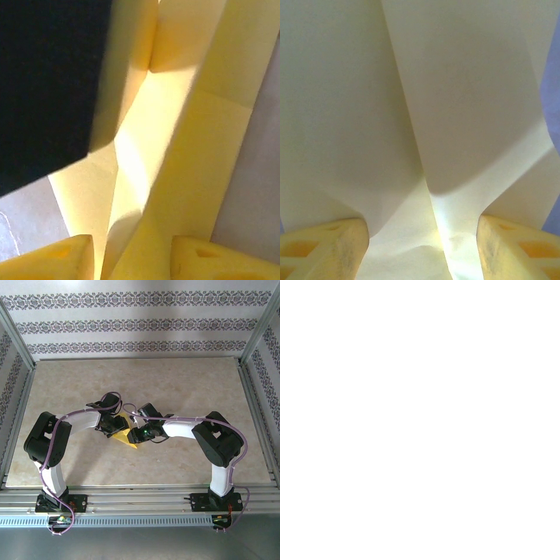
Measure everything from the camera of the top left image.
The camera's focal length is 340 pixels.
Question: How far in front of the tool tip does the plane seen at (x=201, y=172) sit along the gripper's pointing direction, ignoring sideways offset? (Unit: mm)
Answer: 5

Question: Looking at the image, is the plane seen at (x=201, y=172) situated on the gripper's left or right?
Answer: right

